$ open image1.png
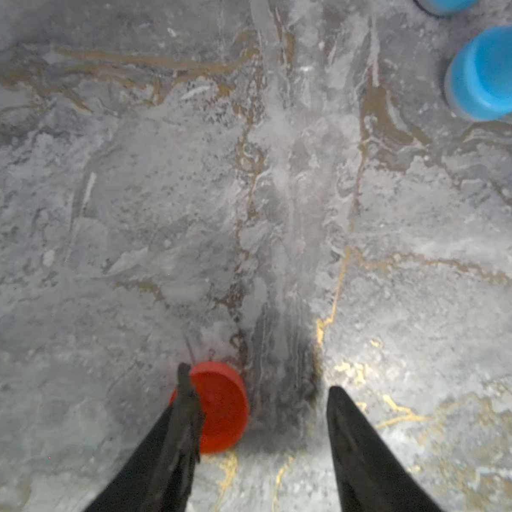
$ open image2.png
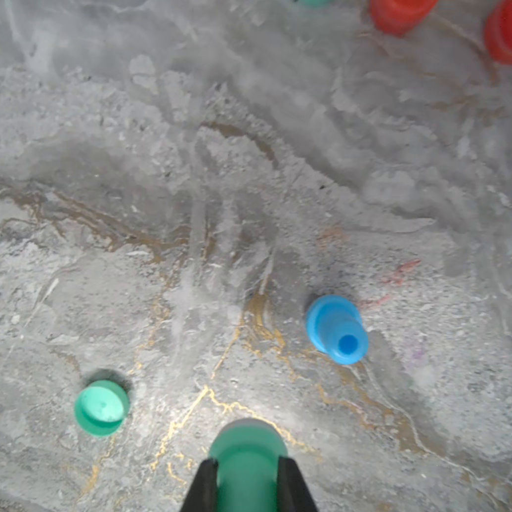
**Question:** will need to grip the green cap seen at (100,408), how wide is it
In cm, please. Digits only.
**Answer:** 2.6

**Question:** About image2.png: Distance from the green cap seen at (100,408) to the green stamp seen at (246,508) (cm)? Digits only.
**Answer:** 12.7

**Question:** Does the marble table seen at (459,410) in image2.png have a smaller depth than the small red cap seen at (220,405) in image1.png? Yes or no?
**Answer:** no

